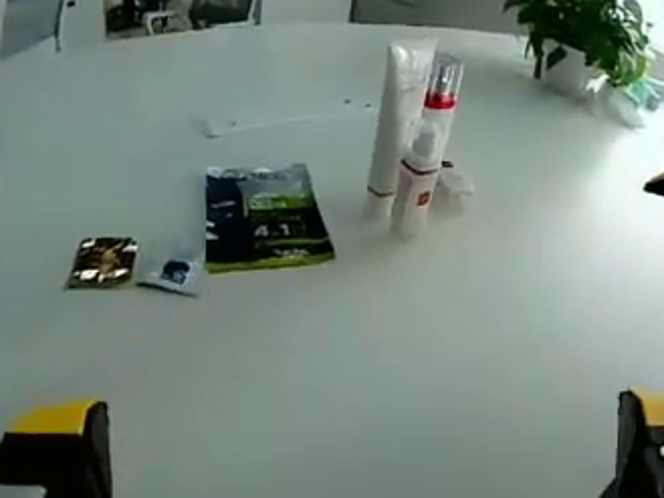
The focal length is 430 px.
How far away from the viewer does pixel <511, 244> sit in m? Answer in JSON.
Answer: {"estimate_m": 0.431}
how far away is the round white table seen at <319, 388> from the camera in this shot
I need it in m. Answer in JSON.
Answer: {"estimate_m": 0.293}
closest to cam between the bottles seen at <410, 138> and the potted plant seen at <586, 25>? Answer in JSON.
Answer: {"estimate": "bottles"}
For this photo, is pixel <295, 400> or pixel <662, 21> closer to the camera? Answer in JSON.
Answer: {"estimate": "pixel <295, 400>"}
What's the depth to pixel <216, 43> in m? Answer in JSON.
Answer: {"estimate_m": 0.881}
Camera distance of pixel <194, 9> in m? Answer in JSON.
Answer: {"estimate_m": 1.986}
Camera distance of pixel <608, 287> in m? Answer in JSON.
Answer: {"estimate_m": 0.390}
